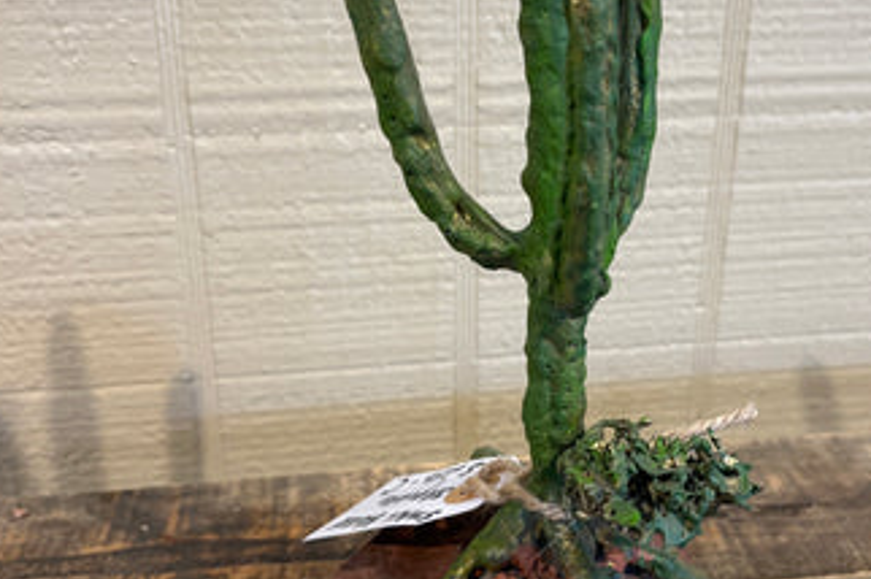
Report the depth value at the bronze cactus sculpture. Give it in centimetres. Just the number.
38.1
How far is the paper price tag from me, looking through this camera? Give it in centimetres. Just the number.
42.3
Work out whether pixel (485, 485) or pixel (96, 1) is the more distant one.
pixel (96, 1)
